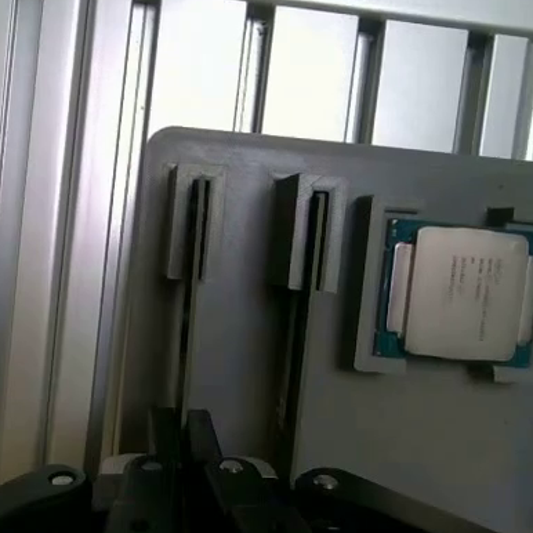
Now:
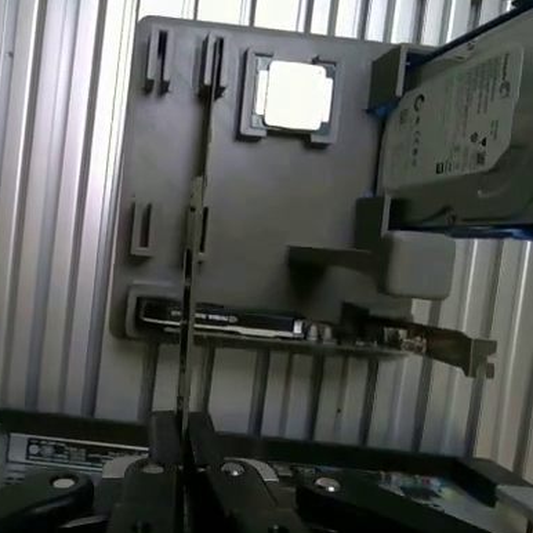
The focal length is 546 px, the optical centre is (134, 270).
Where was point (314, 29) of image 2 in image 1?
[486, 144]
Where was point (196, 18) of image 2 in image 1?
[262, 127]
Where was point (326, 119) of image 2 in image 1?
[526, 338]
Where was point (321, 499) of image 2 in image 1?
on the gripper
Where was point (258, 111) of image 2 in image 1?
[393, 326]
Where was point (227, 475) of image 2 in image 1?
on the gripper
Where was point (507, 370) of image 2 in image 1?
out of view
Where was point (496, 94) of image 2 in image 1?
out of view
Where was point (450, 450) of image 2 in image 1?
out of view
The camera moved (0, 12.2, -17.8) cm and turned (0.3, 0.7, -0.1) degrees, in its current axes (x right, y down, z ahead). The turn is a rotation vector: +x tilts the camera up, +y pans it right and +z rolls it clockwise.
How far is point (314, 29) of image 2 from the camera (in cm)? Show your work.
Same point in image 1: (486, 144)
Lens distortion: too large to triangulate
Depth by eye ≈ 37.2 cm
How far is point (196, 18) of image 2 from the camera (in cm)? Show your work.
Same point in image 1: (262, 127)
Lens distortion: small
With the camera's turn undone = (262, 127) rotated by (-0.3, -0.7, 0.1) degrees = (255, 131)
Disparity in y = 131 - 18 = 113 px
Pixels from centre = 131 - 270 = -139 px
Depth = (focal length * move down - pixels from centre * move ahead) / disparity = (546 * 12.2 - (-139) * (-17.8)) / 113 = (6661.2 - 2474.2) / 113 = 4187 / 113 = 37.1 cm
